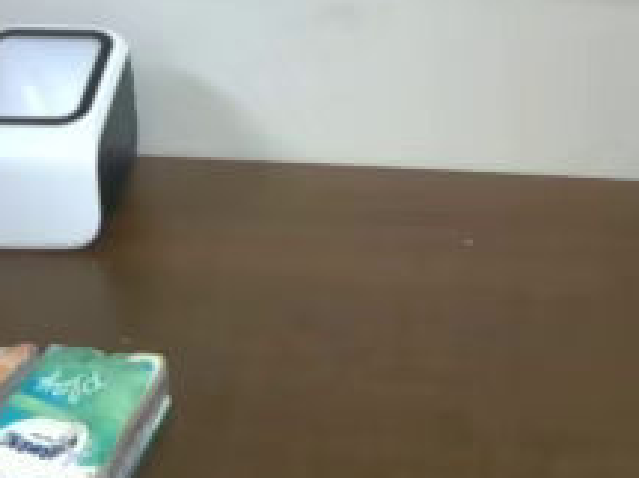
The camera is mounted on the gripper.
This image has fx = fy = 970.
Q1. In terms of depth, which comes first from the camera: point (512, 93) or point (450, 351)?
A1. point (450, 351)

Q2. Camera distance of point (120, 99)?
A2. about 22.7 in

Q3. Estimate how far point (459, 138) lies from point (13, 13) in the physical scene.
A3. about 11.4 in

